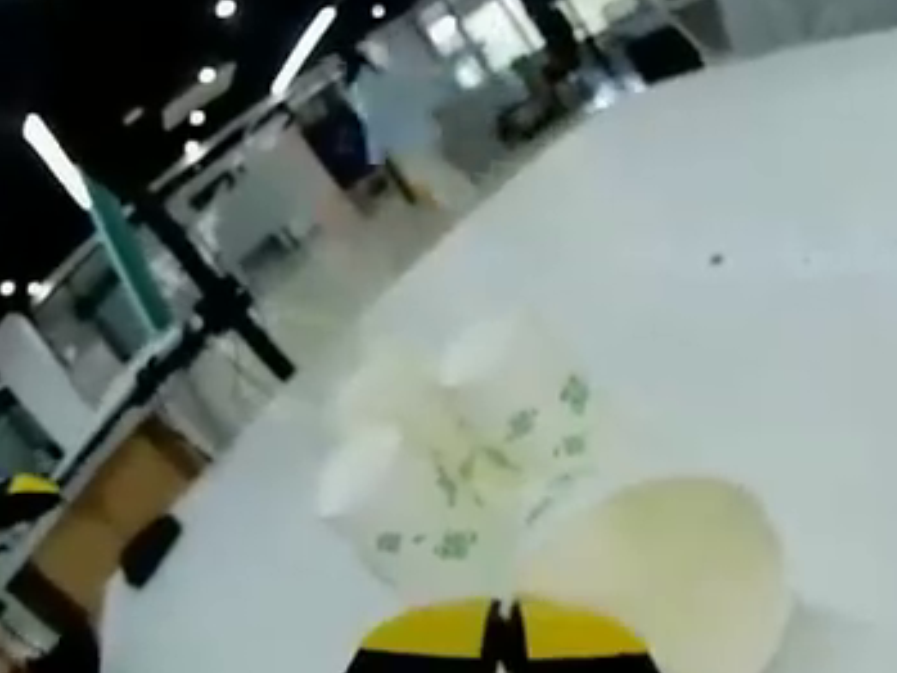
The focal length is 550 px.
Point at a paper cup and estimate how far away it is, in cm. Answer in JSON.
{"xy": [422, 527], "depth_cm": 20.9}
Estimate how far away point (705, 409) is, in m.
0.25
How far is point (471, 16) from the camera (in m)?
4.61
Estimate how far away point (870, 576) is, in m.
0.14
